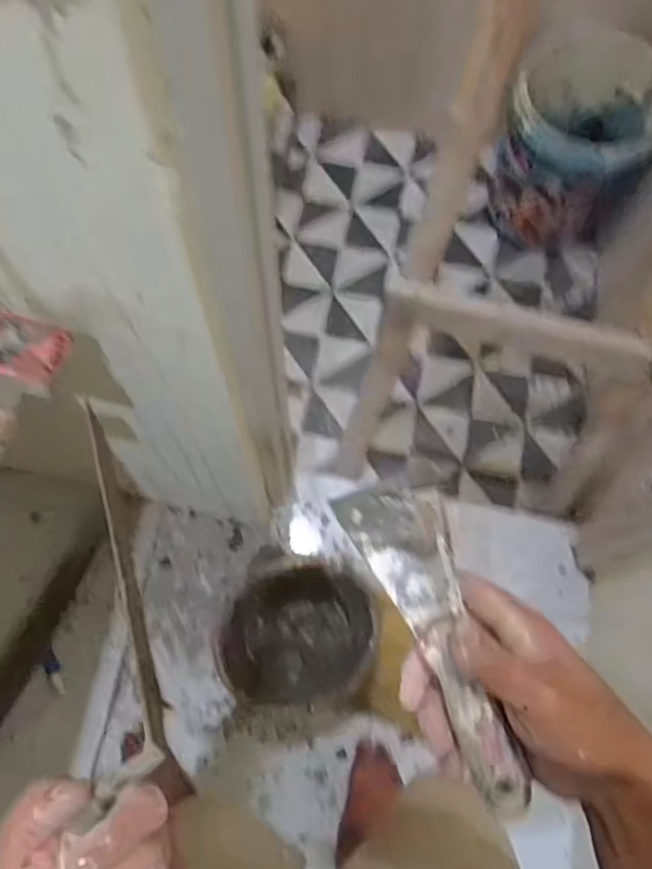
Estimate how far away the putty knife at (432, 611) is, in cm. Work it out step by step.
Opposite edges: (362, 488), (526, 809)
Actual size across the line of sight ≈ 20.1 cm
Size in the image = √((526 - 362)² + (809 - 488)²) = 360 px
Focal length ≈ 670 px
Distance = focal length × actual size / size in the image = 670 × 20.1 / 360 = 37.4 cm
